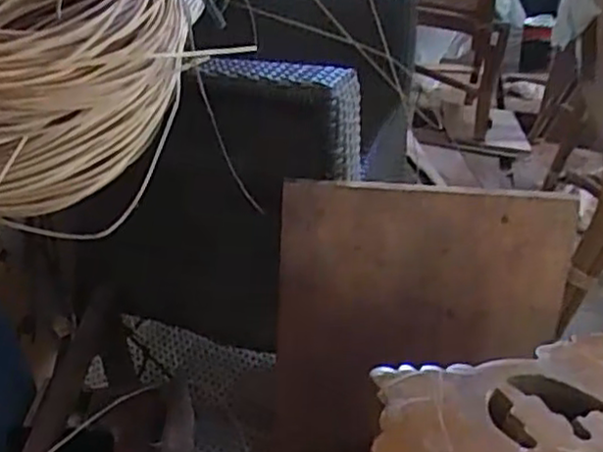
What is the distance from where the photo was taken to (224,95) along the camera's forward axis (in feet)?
2.75

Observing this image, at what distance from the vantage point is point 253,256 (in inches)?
41.54

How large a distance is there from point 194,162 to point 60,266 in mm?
344

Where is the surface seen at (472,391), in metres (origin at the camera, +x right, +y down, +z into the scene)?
(0.100, 0.097, 0.427)

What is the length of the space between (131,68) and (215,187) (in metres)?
0.38

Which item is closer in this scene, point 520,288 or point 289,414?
point 520,288

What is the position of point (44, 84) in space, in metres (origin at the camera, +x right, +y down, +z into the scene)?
(-0.215, -0.118, 0.581)

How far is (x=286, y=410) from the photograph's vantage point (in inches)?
43.66

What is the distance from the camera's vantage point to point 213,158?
0.94m

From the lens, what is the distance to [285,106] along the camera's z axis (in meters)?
0.81

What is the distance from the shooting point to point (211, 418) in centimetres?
118.3

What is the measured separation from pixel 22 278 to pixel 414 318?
63.5 cm

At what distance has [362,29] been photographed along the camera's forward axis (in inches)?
52.85

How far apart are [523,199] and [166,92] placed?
1.354 feet

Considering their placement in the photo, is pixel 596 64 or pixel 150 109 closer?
pixel 150 109

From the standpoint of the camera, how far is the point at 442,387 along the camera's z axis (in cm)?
43.0

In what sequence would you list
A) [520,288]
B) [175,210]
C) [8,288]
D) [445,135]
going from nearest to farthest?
[520,288] → [175,210] → [8,288] → [445,135]

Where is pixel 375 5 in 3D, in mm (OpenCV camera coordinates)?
(131, -394, 1260)

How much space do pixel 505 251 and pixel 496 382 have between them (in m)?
0.42

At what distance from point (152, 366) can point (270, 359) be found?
20.2 centimetres

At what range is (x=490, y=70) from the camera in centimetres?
211.8

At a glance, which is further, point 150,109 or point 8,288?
point 8,288

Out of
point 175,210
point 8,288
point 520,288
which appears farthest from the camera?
point 8,288
